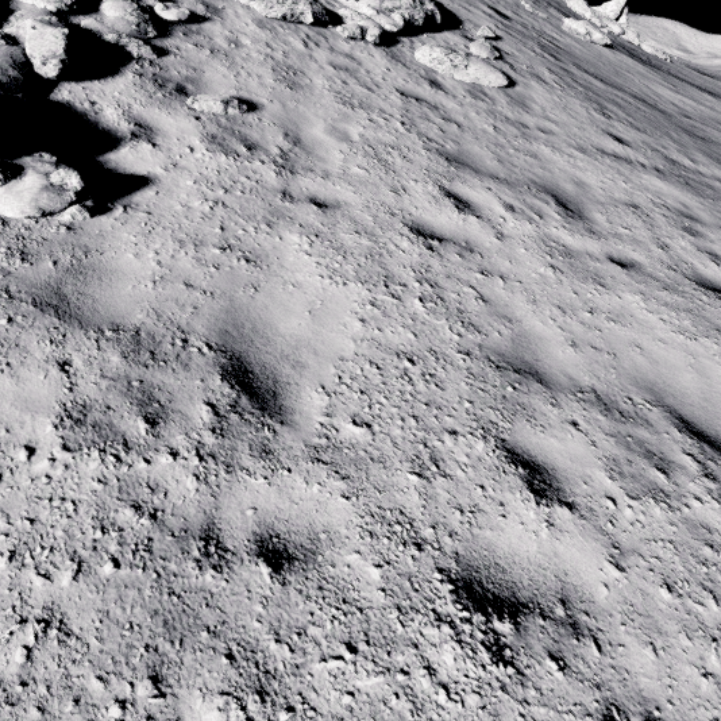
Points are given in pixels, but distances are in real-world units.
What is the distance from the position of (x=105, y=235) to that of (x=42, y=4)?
4.98 meters

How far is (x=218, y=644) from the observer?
90.4 inches

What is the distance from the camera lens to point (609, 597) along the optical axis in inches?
107

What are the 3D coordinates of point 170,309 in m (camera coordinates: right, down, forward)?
(-1.63, -0.42, 3.84)

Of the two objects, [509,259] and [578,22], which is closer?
[509,259]

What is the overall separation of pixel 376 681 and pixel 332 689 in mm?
238

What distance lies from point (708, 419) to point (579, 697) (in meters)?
3.07

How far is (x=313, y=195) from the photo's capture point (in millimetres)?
5558

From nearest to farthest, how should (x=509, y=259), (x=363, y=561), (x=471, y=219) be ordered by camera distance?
(x=363, y=561)
(x=509, y=259)
(x=471, y=219)

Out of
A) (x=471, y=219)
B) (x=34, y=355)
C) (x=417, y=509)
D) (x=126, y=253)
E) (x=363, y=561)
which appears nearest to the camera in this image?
(x=363, y=561)

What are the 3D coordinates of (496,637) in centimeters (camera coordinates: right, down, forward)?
(82, 168, 248)

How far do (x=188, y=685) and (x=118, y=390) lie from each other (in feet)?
6.54

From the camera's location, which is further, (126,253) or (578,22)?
(578,22)

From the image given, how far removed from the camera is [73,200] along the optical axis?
439 centimetres

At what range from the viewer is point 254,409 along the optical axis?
131 inches

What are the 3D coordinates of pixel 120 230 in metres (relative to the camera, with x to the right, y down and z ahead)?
(-2.31, -1.25, 4.39)

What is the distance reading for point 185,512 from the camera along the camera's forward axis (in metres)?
2.74

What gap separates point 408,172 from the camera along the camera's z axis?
20.8 ft

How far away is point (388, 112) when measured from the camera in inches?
292

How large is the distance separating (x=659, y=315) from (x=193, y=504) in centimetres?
548

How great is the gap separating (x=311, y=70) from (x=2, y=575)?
8191 mm

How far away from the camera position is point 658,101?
13.3 meters

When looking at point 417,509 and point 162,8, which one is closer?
point 417,509
